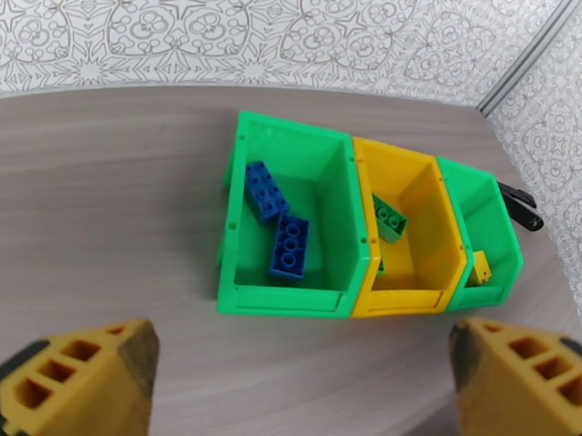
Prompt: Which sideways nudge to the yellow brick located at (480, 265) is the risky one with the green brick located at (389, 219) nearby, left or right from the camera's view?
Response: Left

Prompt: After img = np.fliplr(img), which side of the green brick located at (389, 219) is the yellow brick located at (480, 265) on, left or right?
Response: Left

